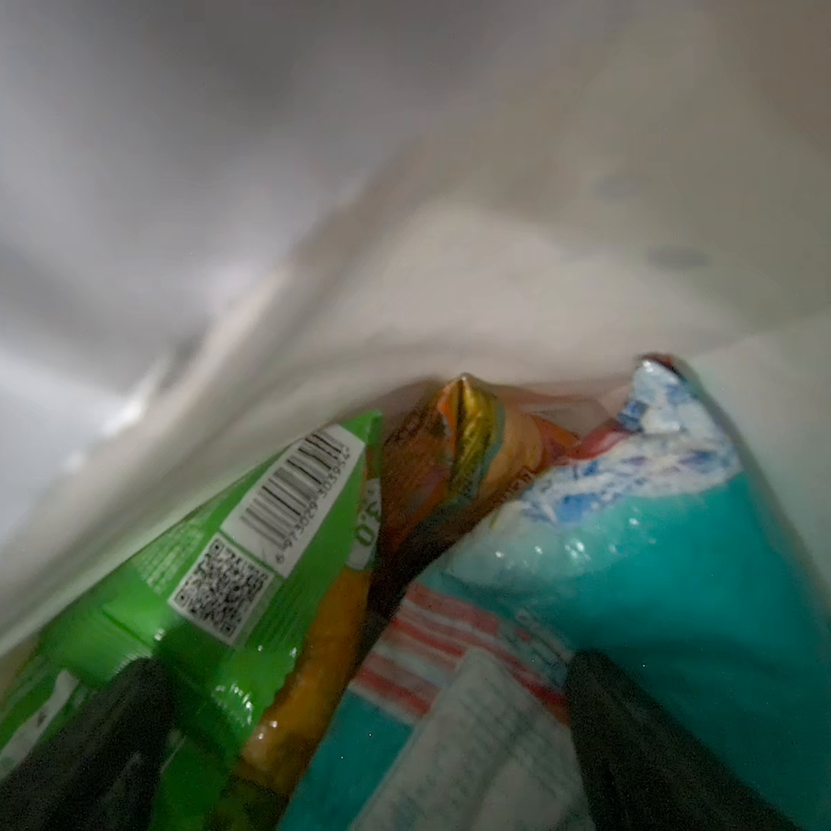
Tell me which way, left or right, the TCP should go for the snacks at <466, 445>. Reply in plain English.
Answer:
Right, as far as I can tell.
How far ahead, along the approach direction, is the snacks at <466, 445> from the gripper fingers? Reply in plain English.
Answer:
About 1.5 in along the axis.
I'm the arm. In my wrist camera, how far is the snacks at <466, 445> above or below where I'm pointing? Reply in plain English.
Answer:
That's 1.1 in up, gripper frame.
